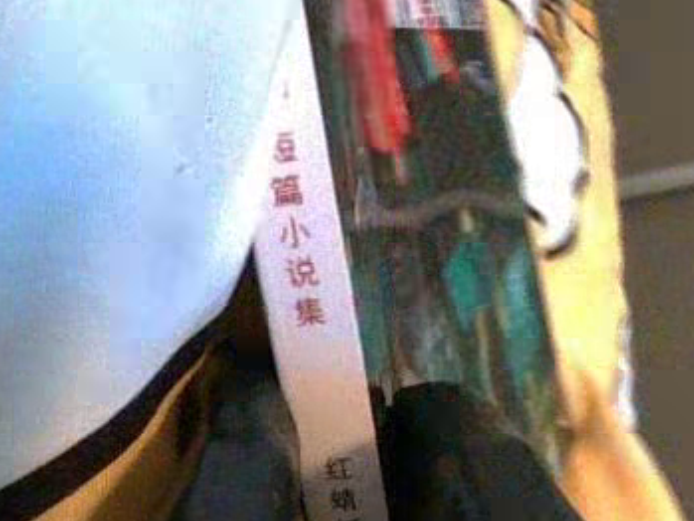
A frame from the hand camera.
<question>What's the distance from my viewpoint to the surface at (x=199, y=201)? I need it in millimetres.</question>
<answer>About 83 millimetres</answer>
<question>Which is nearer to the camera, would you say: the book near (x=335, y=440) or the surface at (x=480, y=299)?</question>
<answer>The book near (x=335, y=440)</answer>
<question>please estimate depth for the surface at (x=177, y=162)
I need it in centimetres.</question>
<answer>About 8.0 centimetres</answer>
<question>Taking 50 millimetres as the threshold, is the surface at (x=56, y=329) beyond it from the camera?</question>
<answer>Yes</answer>
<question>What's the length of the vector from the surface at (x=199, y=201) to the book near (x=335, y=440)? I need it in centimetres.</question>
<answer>About 2.9 centimetres</answer>
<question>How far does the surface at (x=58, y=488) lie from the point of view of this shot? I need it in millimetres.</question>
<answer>About 76 millimetres</answer>
